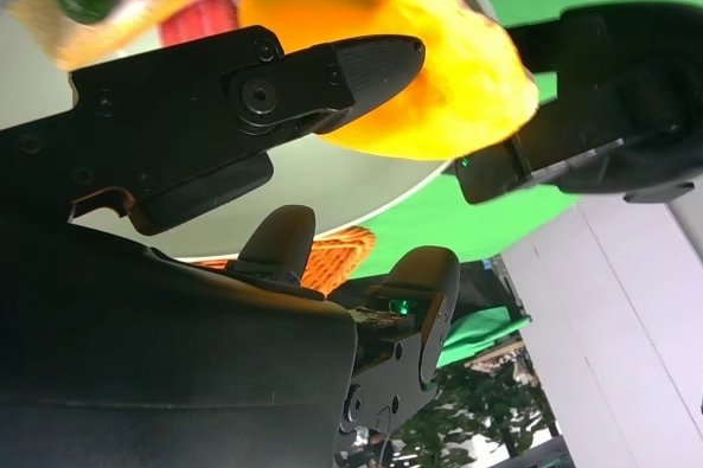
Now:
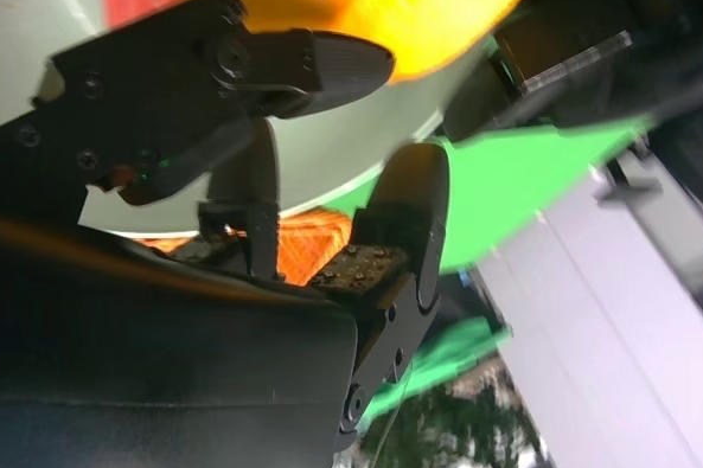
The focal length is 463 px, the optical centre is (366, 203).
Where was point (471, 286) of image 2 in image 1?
[493, 270]
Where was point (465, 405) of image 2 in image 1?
[483, 379]
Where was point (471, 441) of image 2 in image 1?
[486, 418]
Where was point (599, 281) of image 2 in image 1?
[627, 272]
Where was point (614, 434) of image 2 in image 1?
[630, 423]
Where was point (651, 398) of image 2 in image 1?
[671, 392]
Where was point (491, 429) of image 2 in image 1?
[507, 408]
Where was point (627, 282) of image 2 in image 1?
[656, 275]
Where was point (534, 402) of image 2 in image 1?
[551, 385]
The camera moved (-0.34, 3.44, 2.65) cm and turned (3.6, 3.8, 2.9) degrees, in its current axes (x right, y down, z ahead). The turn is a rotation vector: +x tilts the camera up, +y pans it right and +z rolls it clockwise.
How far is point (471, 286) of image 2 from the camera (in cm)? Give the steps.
In image 1: (493, 270)
Lens distortion: small
Corrected for the turn = (493, 270) rotated by (-3.6, -3.8, -2.9) degrees = (466, 293)
Disparity in y = 293 - 286 = 7 px, too small to triangulate
Depth by eye ~ 114.5 cm
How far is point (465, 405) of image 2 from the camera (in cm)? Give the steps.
In image 1: (483, 379)
Lens distortion: small
Corrected for the turn = (483, 379) rotated by (-3.6, -3.8, -2.9) degrees = (463, 405)
Disparity in x = 463 - 465 = -2 px, too small to triangulate
Depth by eye ~ 407.2 cm
